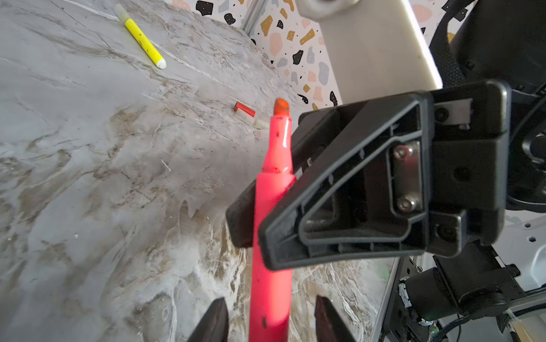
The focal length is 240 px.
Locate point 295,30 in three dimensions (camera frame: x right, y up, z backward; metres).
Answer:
(0.068, 0.397, -0.732)

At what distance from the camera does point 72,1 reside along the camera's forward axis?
0.36m

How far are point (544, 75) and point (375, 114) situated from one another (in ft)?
0.35

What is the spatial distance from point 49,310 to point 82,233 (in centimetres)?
5.4

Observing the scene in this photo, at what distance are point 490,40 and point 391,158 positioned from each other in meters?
0.10

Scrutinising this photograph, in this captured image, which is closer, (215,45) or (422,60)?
(422,60)

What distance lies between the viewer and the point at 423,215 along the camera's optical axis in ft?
0.35

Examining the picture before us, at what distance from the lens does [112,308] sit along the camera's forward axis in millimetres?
175

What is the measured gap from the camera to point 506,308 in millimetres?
296

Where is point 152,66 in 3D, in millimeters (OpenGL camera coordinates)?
(-189, 153, -380)

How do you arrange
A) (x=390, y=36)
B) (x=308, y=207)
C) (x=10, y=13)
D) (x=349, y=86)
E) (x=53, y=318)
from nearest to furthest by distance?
(x=308, y=207) → (x=390, y=36) → (x=349, y=86) → (x=53, y=318) → (x=10, y=13)

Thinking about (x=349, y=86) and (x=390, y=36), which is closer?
(x=390, y=36)

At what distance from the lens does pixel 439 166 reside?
4.24 inches

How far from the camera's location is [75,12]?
1.155ft

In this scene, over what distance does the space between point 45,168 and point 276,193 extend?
0.758 feet

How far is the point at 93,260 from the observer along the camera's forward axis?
0.19 m

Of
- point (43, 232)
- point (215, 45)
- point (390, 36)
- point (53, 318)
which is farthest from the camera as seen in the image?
point (215, 45)

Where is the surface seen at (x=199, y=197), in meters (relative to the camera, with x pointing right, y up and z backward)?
(-0.087, -0.029, -0.281)

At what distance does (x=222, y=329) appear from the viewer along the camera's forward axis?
79 millimetres

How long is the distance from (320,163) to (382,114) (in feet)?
0.11

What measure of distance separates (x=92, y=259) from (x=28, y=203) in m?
0.06

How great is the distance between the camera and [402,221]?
105 mm

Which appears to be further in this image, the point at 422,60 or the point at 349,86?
the point at 349,86
